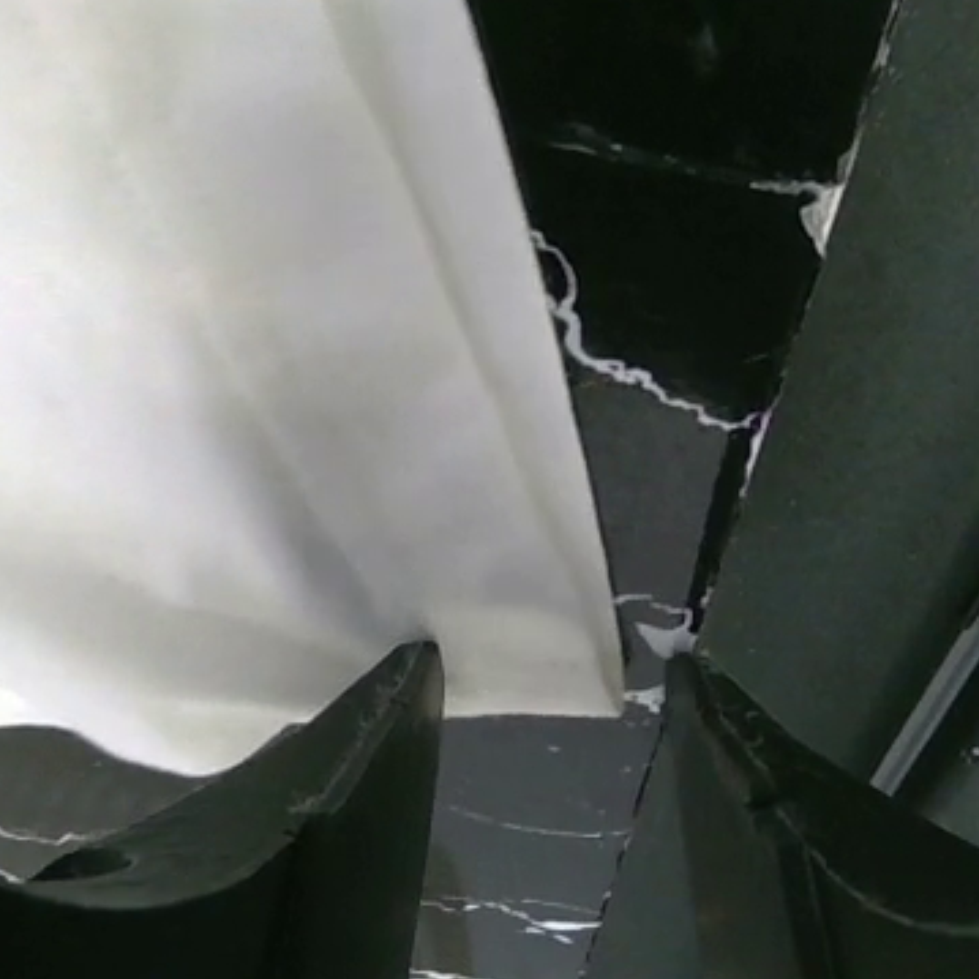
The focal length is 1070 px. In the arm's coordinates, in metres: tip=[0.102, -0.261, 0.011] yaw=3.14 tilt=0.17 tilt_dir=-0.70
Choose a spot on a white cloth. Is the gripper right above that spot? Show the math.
White cloth: at (132, 388)
Spot straight below the gripper: (556, 668)
Offset right in the picture ≈ -0.046 m
Offset up in the picture ≈ 0.048 m
Picture right, in the arm's axes = (cos(yaw), sin(yaw)) = (cos(3.14), sin(3.14)) = (-1.000, 0.002)
Picture up, in the arm's axes = (-sin(yaw), cos(yaw)) = (-0.002, -1.000)
Move = offset right * picture right + offset up * picture up = -0.046 * (-1.000, 0.002) + 0.048 * (-0.002, -1.000) = (0.046, -0.048) m
Goal = tip + move = (0.102, -0.261) + (0.046, -0.048) = (0.148, -0.309) m
Length of the move = sqrt(0.046^2 + (-0.048)^2) = 0.066 m
Lined up (within 0.02 m)? 0.066 >= 0.02, so no
